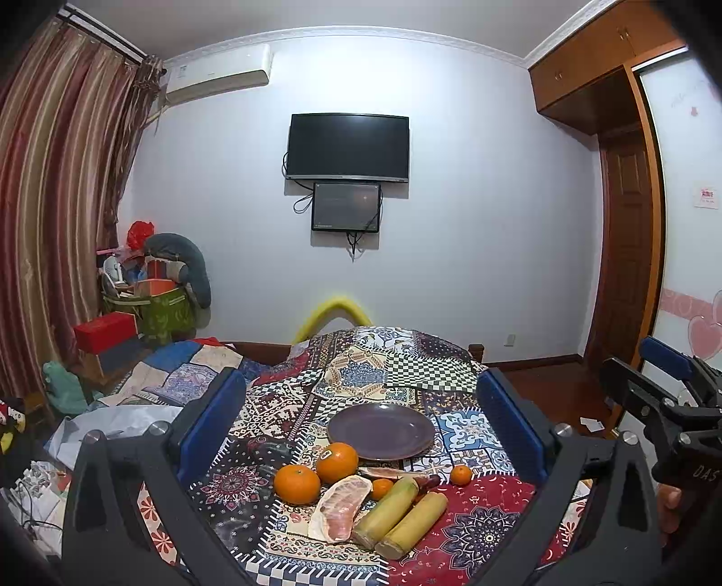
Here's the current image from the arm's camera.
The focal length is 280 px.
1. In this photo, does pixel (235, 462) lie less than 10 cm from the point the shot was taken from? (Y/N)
N
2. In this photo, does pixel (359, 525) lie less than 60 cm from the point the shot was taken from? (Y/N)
Y
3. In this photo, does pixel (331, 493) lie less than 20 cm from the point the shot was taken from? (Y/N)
N
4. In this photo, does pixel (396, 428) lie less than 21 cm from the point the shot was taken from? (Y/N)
N
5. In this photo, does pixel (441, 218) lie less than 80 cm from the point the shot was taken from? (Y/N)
N
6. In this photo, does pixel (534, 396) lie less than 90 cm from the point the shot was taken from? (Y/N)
N
